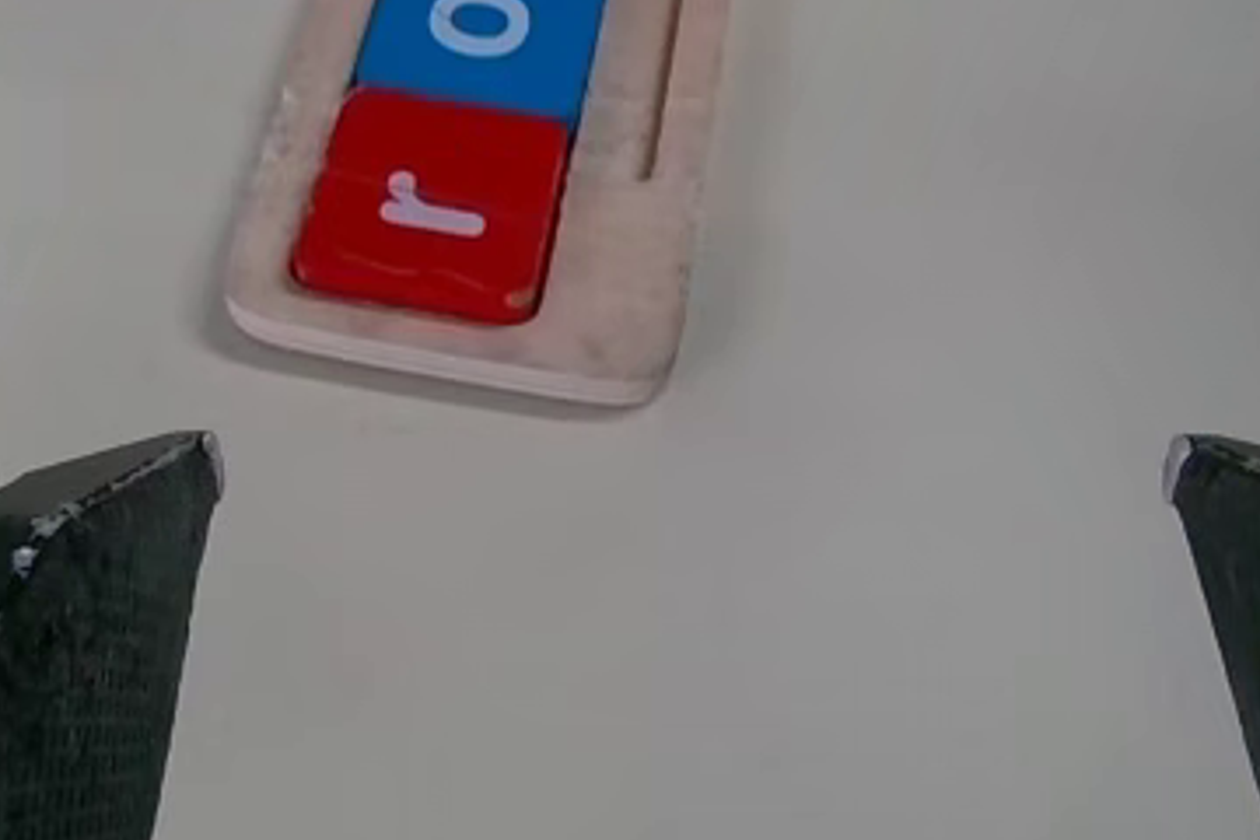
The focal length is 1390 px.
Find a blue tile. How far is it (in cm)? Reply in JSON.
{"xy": [477, 22], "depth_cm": 19.2}
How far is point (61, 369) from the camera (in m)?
0.166
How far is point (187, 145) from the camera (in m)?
0.183
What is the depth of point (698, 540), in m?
0.167
